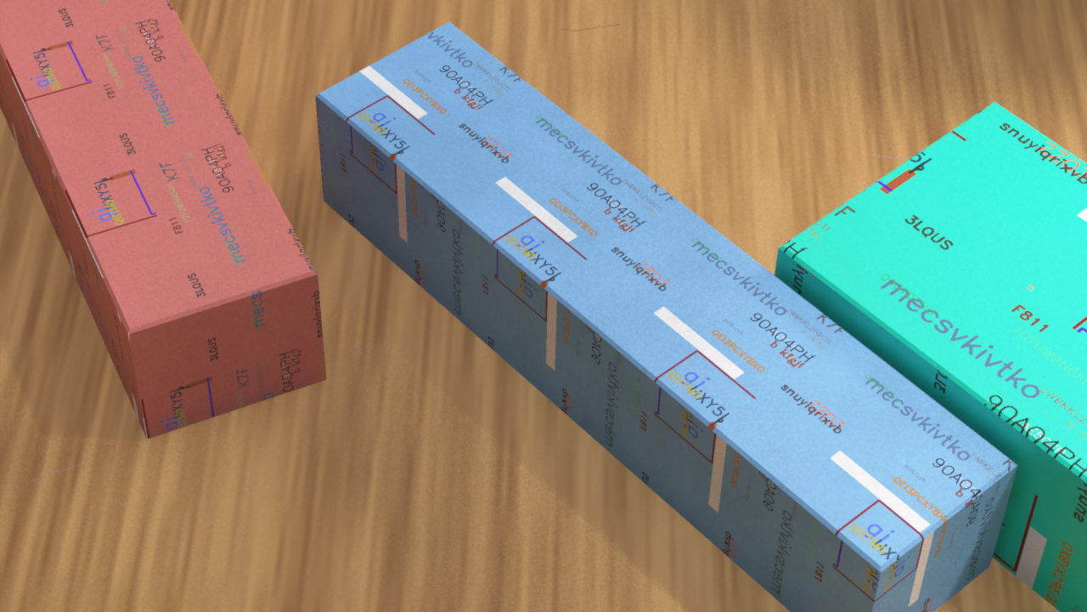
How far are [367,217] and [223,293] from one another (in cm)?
7.0

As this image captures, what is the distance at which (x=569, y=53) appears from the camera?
652mm

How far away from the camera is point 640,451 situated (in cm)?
54.0

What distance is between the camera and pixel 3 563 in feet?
1.733

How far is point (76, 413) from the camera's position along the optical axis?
1.834 feet

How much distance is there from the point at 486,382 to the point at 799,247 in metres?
0.088

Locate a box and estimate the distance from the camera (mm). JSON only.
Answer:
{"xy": [661, 336], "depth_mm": 526}

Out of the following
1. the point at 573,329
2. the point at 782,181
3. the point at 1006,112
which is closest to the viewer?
the point at 573,329

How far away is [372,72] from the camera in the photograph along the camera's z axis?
23.07 inches

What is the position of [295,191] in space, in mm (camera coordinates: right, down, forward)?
(-67, -31, 613)

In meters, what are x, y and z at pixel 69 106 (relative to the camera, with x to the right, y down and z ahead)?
(-0.121, -0.051, 0.575)

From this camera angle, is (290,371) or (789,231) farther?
(789,231)

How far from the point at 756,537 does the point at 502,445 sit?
72 mm

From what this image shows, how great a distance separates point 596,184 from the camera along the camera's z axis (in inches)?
22.03

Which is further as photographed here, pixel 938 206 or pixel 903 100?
pixel 903 100

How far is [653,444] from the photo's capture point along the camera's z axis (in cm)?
53.3

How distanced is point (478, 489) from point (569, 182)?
79 millimetres

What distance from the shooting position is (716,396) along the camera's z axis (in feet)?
1.686
